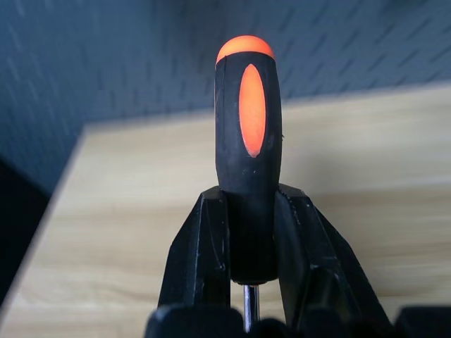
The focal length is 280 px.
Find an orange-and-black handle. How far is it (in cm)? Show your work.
Location: (248, 115)
Edge pixels: (247, 36), (250, 284)
Size in pixels = √((250 - 247)² + (284 - 36)²) = 248 px
Physical size ≈ 8.2 cm
Depth = focal length · physical size / size in pixels = 280 · 8.2 / 248 = 9.3 cm
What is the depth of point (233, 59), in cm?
9.1
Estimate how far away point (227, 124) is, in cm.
8.9
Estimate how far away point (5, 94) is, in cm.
28.7
